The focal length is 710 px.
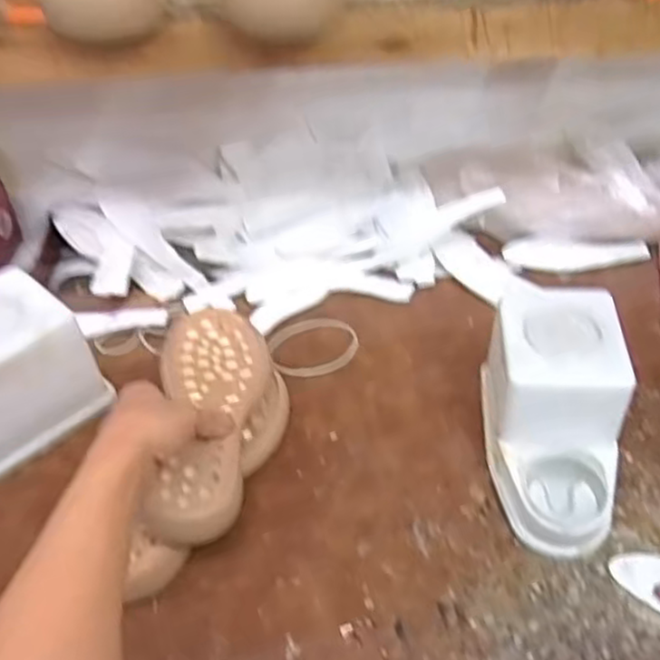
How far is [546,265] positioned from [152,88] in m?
0.49

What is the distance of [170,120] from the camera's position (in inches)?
32.75

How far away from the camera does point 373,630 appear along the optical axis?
52.8 cm

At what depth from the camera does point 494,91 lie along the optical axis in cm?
83.4

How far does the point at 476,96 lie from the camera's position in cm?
84.3

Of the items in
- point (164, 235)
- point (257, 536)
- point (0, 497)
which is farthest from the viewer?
point (164, 235)

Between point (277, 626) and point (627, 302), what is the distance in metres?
0.50

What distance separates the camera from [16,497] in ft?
2.17

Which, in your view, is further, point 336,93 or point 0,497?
point 336,93

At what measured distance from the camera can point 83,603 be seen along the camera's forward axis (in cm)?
40.1

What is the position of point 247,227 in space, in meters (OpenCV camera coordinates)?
(-0.092, -0.117, 0.833)

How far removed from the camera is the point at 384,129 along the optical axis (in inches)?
33.98

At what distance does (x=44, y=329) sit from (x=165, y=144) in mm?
312

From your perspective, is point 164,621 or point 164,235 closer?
point 164,621

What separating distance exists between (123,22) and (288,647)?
0.44 metres

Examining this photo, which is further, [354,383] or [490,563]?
[354,383]

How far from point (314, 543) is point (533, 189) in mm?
492

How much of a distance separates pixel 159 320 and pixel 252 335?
120 millimetres

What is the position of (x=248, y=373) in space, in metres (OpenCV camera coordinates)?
(-0.073, 0.041, 0.669)

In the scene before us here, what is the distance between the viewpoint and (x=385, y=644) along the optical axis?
0.52 m

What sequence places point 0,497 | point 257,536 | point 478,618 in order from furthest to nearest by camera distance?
point 0,497
point 257,536
point 478,618

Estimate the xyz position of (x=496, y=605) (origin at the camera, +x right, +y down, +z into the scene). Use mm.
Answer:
(127, 210, 532)

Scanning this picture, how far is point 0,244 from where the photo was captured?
791 millimetres
